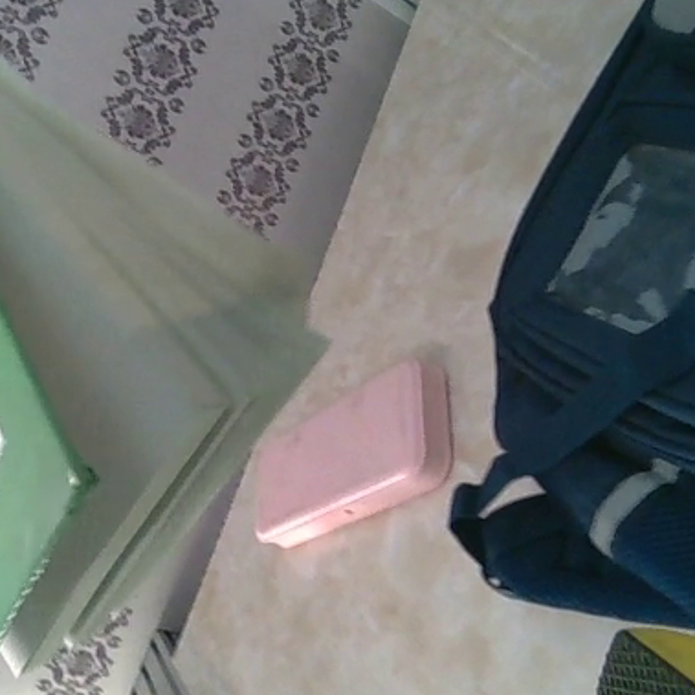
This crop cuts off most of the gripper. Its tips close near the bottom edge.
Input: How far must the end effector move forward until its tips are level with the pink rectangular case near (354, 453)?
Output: around 369 mm
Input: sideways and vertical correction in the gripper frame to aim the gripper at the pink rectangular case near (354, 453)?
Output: right 77 mm, down 185 mm
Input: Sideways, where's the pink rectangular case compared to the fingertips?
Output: right 77 mm
